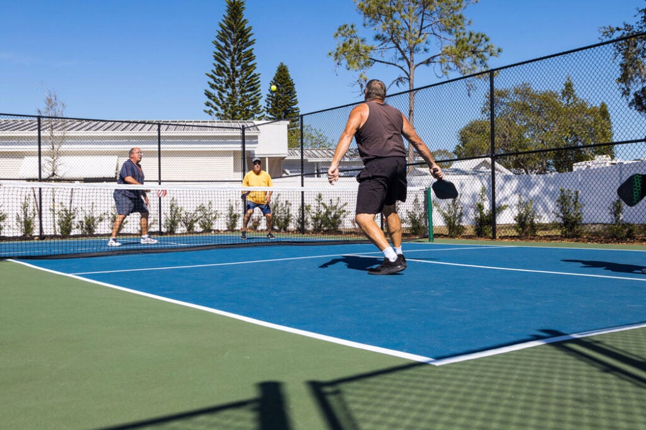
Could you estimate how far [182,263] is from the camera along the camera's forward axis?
27.1 feet

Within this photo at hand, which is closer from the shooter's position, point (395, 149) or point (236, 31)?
point (395, 149)

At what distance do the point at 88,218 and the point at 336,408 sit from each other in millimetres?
15626

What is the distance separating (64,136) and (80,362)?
21.5m

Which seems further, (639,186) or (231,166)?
(231,166)

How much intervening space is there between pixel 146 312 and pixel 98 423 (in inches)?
91.7

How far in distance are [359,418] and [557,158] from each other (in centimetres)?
2361

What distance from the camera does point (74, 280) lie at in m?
6.49

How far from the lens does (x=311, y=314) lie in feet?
14.2

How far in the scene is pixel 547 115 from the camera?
30641mm

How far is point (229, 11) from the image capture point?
144 ft

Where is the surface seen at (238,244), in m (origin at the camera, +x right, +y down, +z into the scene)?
(-1.53, 0.55, 11.12)

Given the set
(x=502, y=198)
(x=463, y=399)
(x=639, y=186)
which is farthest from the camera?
(x=502, y=198)

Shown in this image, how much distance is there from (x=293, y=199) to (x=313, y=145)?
5.65 m

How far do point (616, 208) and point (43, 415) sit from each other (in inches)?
462

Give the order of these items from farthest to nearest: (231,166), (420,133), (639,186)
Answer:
(231,166)
(420,133)
(639,186)

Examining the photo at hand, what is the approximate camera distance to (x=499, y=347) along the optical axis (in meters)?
3.26

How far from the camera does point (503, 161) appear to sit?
34188 mm

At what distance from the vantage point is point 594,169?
1798 centimetres

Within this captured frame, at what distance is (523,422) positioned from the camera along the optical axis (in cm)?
218

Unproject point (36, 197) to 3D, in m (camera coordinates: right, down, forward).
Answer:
(-7.80, -0.49, 16.67)

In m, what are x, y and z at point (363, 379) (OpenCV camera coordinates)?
(0.18, 0.73, 2.71)

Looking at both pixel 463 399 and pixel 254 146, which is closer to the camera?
pixel 463 399
